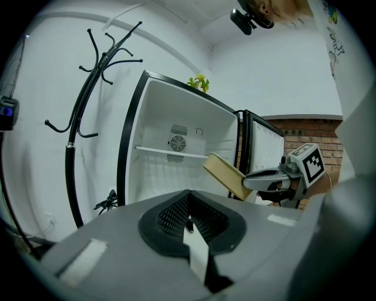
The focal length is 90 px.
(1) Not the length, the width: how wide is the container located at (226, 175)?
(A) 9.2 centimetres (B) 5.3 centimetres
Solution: (B)
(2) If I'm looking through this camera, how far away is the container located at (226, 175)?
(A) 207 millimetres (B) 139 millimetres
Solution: (A)
